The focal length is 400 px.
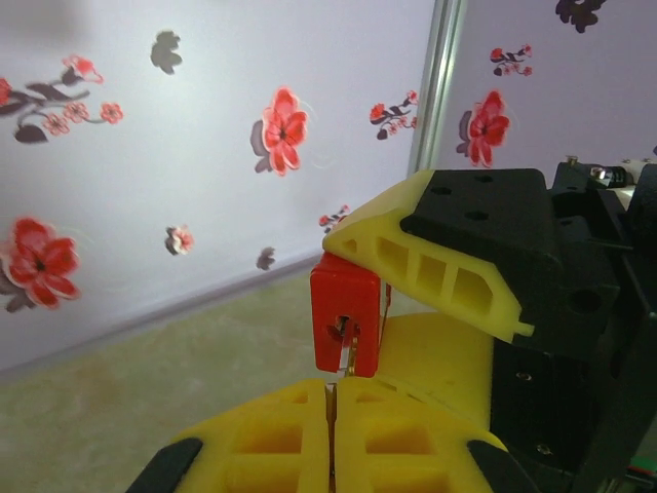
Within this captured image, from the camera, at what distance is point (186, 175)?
0.508 metres

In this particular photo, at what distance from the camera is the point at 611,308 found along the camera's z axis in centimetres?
8.2

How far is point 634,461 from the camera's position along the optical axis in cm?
9.3

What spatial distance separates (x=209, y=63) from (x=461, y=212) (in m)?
0.451

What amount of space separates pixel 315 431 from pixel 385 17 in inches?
24.59

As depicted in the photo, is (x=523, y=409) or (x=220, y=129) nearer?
(x=523, y=409)

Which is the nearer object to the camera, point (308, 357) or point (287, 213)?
point (308, 357)

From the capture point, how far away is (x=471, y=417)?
4.23 inches

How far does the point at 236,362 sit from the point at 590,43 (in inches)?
23.01

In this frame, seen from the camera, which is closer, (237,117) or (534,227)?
(534,227)

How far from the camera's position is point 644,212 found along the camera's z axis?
3.64 inches

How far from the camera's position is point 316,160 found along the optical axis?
2.027ft

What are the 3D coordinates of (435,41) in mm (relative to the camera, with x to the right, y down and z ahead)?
(169, -322, 632)

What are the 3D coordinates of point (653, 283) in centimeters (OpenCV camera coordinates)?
(6.4, 0.7, 7.8)

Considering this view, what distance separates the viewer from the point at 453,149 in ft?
2.284

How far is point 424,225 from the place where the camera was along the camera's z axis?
9.9 centimetres

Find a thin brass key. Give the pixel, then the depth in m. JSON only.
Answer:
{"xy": [329, 394], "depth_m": 0.080}

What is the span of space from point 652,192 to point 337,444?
90 mm
